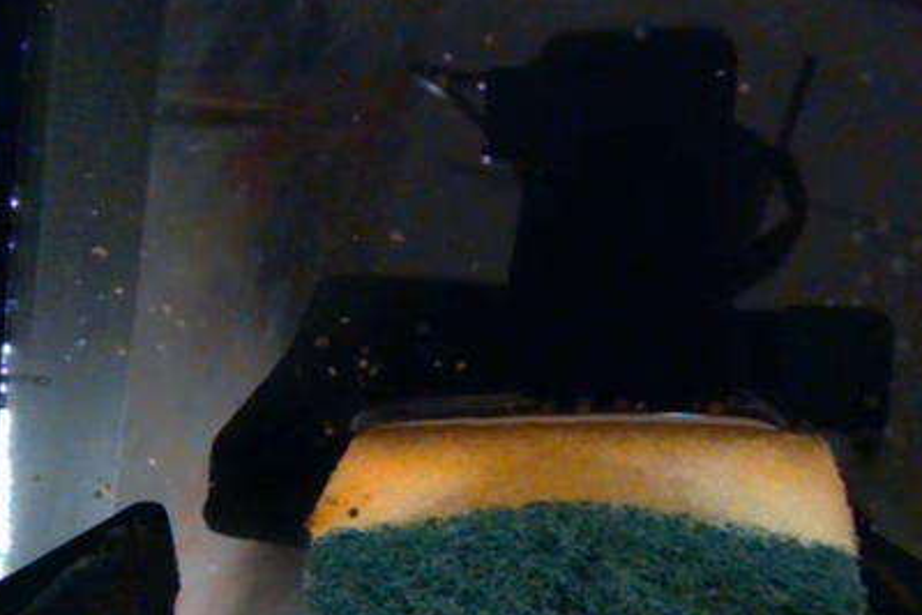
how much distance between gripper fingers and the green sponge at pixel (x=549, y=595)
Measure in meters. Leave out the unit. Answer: 0.03
